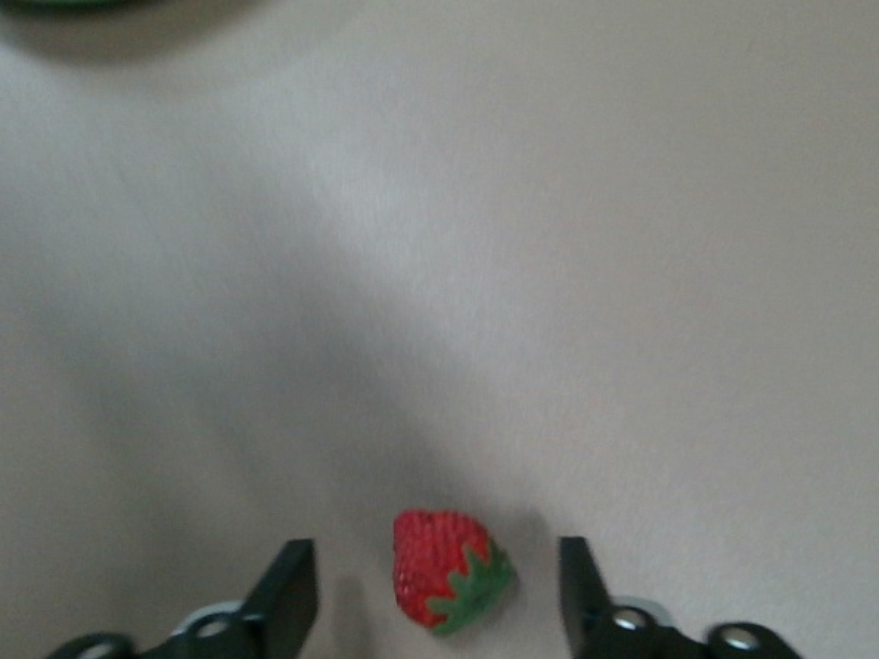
How far apart are the fingertips and the red strawberry at pixel (450, 568)? Answer: The gap between the jaw tips and the red strawberry at pixel (450, 568) is about 0.015 m.
